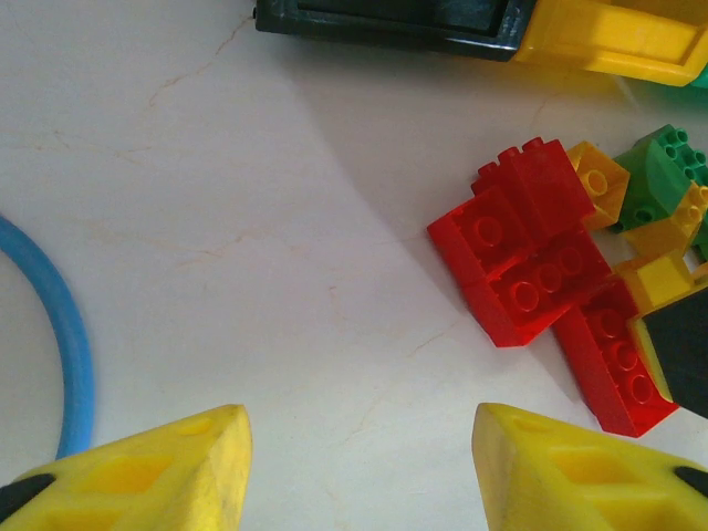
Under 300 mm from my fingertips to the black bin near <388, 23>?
yes
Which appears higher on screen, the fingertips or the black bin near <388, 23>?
the black bin near <388, 23>
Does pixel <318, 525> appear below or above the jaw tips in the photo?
below
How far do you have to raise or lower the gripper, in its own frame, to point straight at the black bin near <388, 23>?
up: 84 mm
